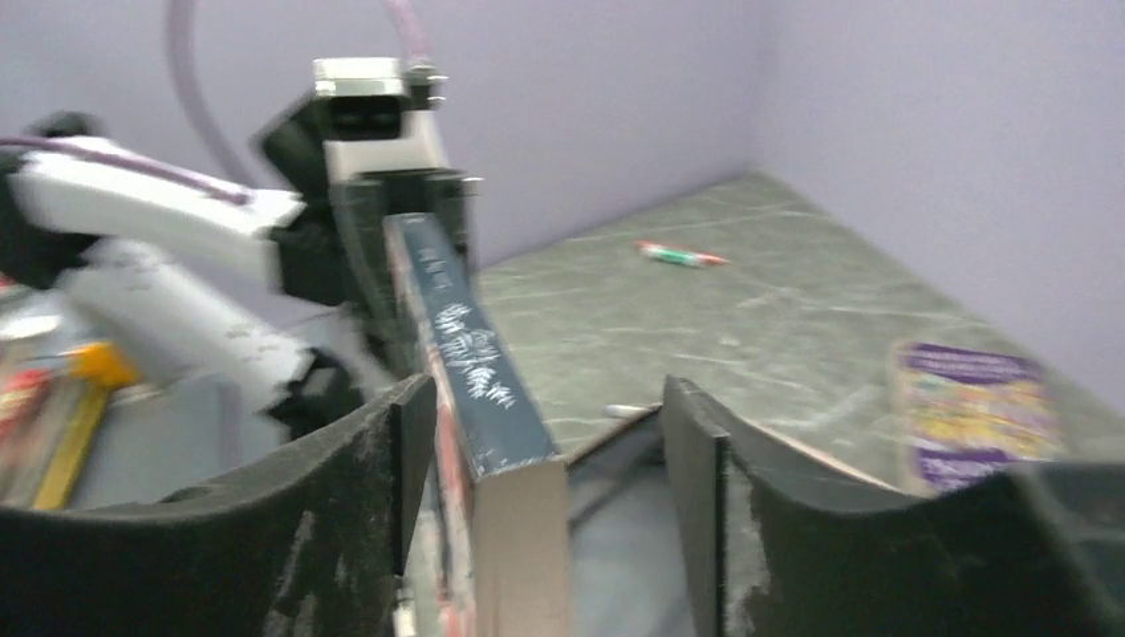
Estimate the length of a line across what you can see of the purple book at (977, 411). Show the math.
True size ≈ 14.3 cm
Opposite edges: (903, 420), (1048, 403)
Size in the image = √((1048 − 903)² + (420 − 403)²) = 146 px
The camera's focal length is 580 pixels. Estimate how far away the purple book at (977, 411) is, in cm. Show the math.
Depth = focal length × true size ÷ size in the image = 580 × 14.3 ÷ 146 = 56.8 cm
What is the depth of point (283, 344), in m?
0.570
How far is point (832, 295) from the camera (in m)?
0.743
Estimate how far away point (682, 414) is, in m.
0.138
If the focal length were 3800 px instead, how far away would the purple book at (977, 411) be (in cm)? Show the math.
Depth = focal length × true size ÷ size in the image = 3800 × 14.3 ÷ 146 = 372.2 cm
